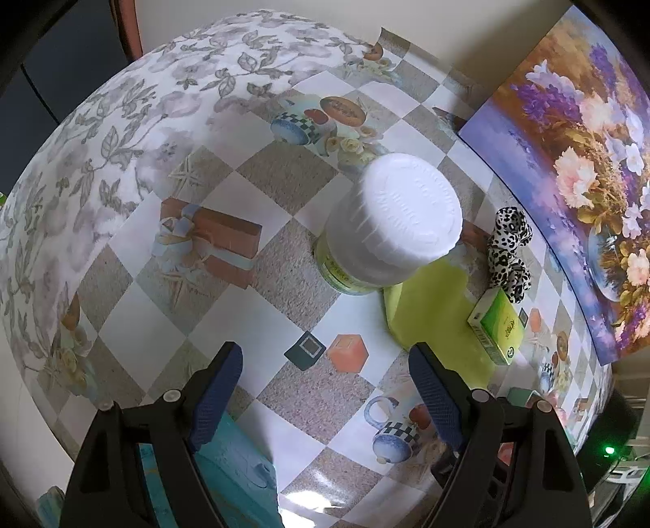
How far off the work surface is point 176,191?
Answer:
0.000 metres
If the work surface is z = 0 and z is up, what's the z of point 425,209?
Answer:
0.102 metres
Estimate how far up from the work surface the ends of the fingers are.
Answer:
0.047 metres
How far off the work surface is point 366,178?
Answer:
0.102 metres
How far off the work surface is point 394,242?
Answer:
0.101 metres
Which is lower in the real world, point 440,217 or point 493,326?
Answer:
Point 493,326
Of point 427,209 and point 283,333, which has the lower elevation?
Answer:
Point 283,333
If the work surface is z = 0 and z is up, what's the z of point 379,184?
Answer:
0.102 metres
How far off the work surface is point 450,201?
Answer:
0.102 metres
